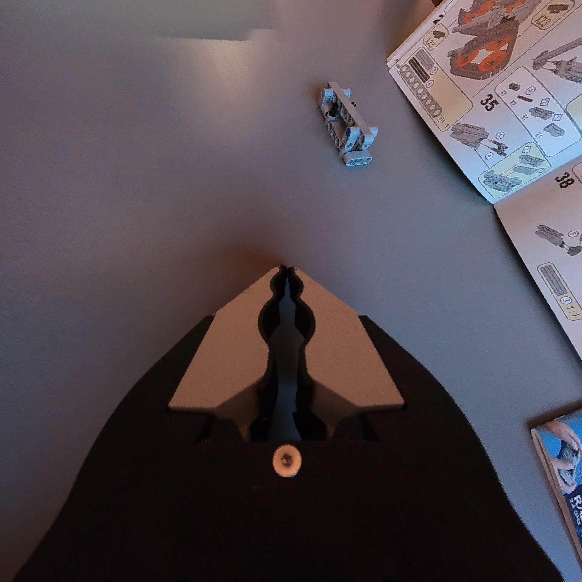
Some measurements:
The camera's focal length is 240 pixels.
How far off is the small grey beam assembly at (346,122) from whoever took this picture?
1) 13.0 cm
2) 27.5 cm
3) 18.9 cm
3)
By how much does the camera's distance to pixel (219,138) exceed its distance to pixel (454,418)?
1) 106.9 cm
2) 11.3 cm
3) 50.6 cm
4) 23.9 cm
2)
Guess how far the grey table at (132,164) is from the lens.
1) 31.4 cm
2) 15.3 cm
2)
Find the distance between pixel (358,96) and the camera.
1) 15.6 cm
2) 31.8 cm
3) 45.3 cm
4) 22.3 cm
4)
how about pixel (332,270), is it farther than 10 cm from the camera
1) No
2) Yes
2)
pixel (289,45) vs pixel (220,77), which is further away
1) pixel (220,77)
2) pixel (289,45)
2)
From the camera's point of view, is pixel (62,159) more than 8 cm away?
1) Yes
2) No
1)
